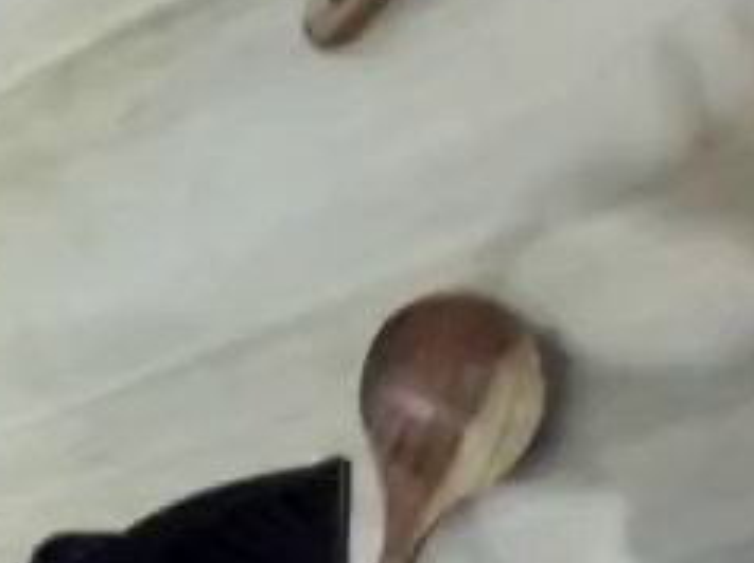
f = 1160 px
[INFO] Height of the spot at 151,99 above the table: 0.0 cm.
